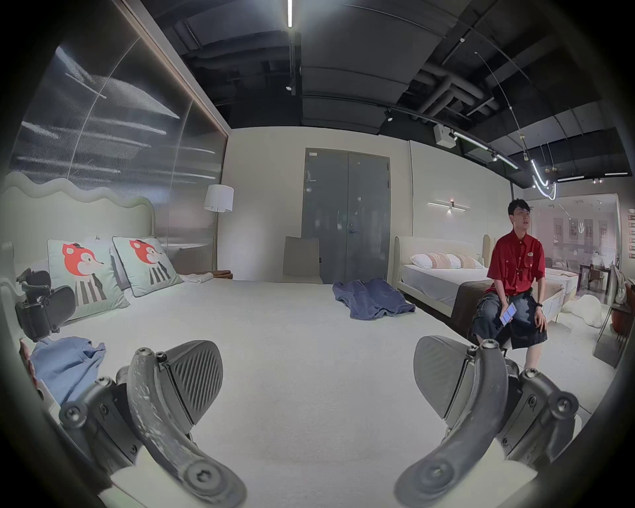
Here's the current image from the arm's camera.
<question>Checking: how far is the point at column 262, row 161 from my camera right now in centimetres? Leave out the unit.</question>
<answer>271</answer>
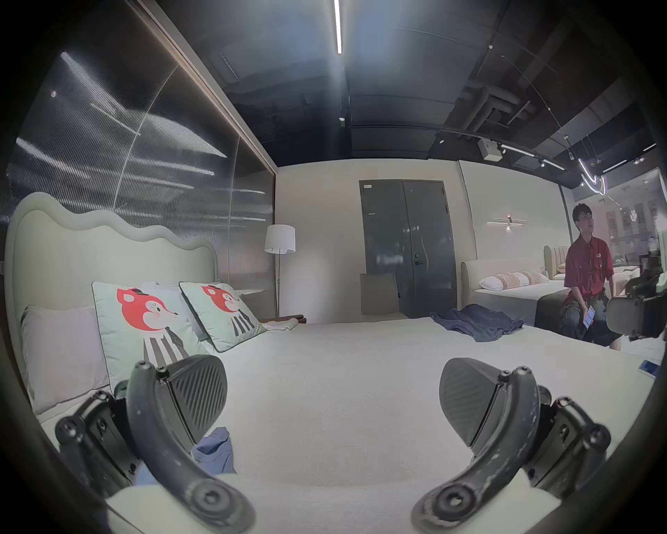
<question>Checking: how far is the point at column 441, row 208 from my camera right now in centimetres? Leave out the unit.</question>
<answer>280</answer>
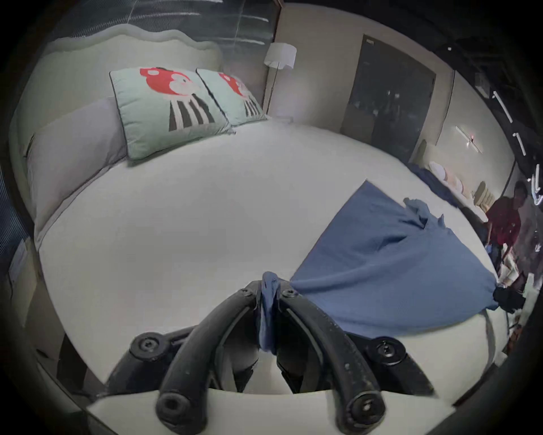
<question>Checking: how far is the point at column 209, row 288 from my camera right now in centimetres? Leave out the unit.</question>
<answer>14</answer>
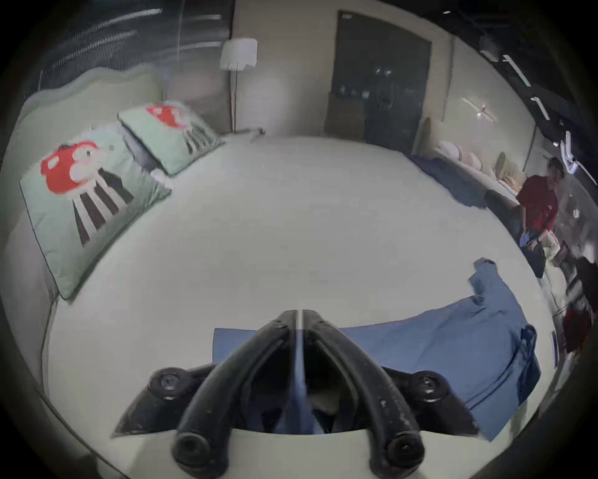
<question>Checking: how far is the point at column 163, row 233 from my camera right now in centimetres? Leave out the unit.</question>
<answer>30</answer>
